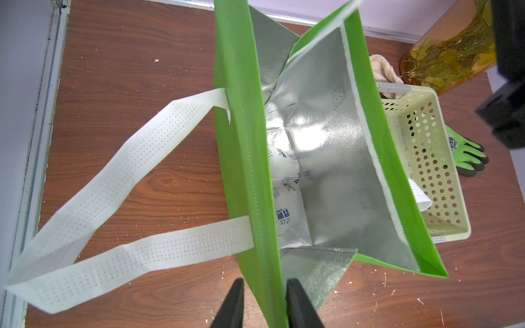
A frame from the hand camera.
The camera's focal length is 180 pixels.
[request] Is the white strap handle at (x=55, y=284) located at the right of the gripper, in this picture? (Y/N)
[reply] N
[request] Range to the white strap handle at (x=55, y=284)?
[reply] around 0.08 meters
